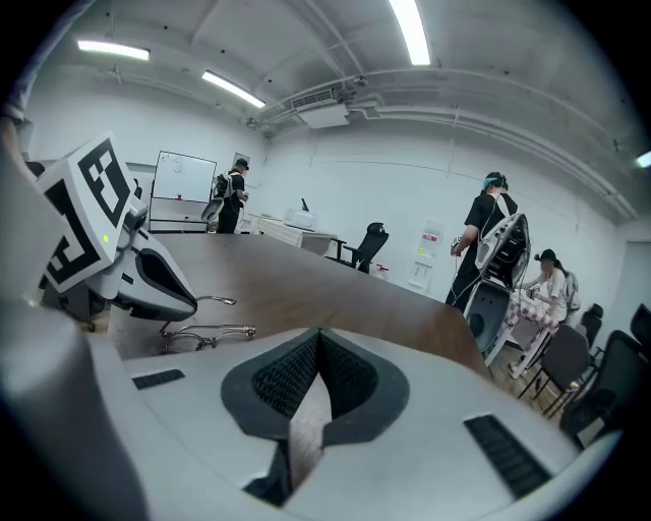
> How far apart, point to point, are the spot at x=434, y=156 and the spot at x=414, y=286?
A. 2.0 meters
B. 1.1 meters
A
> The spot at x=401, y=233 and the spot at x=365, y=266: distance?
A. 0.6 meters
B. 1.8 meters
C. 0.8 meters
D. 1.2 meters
C
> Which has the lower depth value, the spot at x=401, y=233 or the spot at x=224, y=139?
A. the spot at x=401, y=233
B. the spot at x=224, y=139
A
